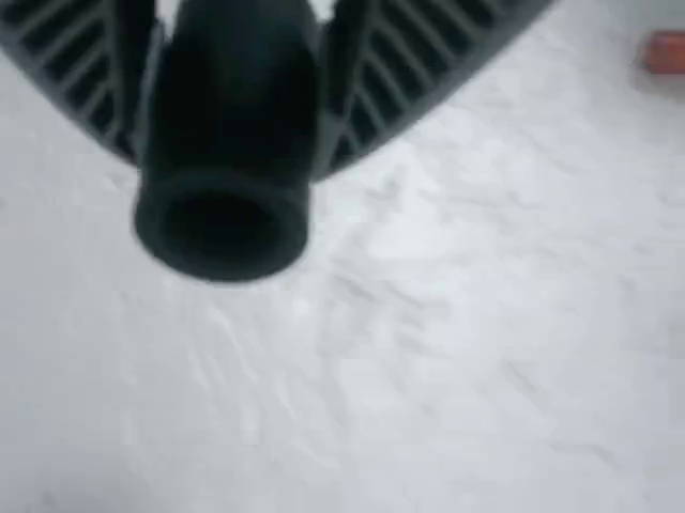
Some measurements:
If you measured straight from the spot at pixel column 642, row 74 to the spot at pixel column 681, row 135 with a ruler, what would you get? Measure in cm. 2.6 centimetres.
I'd like the distance from the camera to the spot at pixel column 642, row 74. Measure in cm. 16.4 centimetres.
Tell me if the spot at pixel column 681, row 135 is farther away than the spot at pixel column 37, row 109. No.
